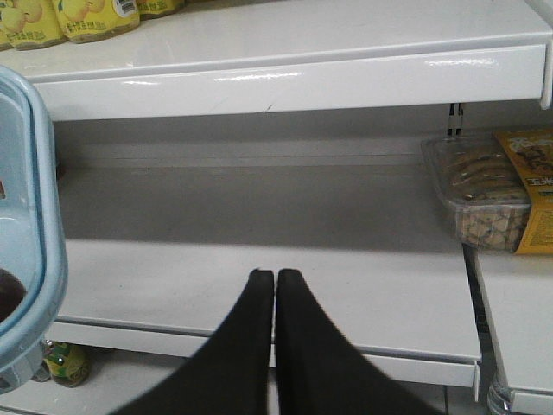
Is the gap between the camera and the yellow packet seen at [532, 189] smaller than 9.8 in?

No

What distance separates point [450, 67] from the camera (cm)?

Point [450, 67] sits about 24.2 cm away.

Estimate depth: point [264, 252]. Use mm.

About 562 mm from the camera.

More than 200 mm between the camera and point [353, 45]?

Yes

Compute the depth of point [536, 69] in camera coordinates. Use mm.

It's roughly 229 mm from the lens.

